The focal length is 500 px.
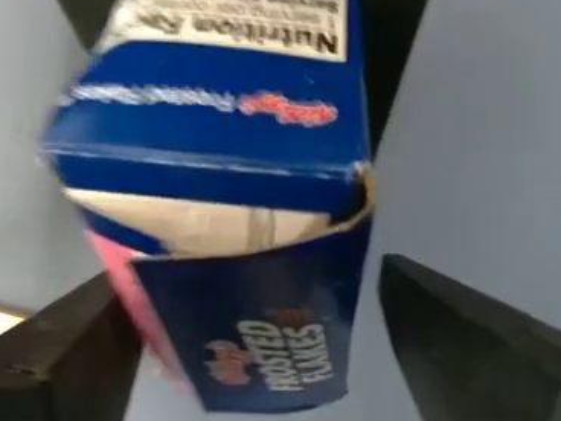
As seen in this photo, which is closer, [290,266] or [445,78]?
[290,266]

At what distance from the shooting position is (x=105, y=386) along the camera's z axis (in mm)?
78

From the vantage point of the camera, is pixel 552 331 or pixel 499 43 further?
pixel 499 43

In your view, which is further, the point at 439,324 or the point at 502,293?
the point at 502,293

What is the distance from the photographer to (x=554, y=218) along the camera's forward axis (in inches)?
10.12

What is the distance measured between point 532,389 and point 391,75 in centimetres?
4.8

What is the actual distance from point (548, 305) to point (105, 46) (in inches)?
10.01

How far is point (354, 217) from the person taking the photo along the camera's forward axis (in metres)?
0.061

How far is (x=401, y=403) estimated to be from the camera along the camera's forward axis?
275 millimetres

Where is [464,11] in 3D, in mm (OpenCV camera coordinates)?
(97, -107, 272)

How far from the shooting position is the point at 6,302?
1.191ft

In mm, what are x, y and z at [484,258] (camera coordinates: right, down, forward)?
(102, 24, 266)

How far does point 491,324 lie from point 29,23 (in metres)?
0.409

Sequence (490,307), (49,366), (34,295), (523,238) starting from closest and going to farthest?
(49,366) → (490,307) → (523,238) → (34,295)

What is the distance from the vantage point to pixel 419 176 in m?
0.276

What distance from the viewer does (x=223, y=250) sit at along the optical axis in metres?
0.061

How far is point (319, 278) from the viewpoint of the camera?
67 millimetres

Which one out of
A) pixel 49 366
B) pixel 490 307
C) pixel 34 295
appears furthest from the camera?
pixel 34 295

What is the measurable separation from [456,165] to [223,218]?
23.4 centimetres

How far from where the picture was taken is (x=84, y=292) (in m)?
0.082

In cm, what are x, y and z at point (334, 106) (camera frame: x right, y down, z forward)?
(0.6, -1.3, 6.2)

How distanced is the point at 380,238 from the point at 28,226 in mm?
260
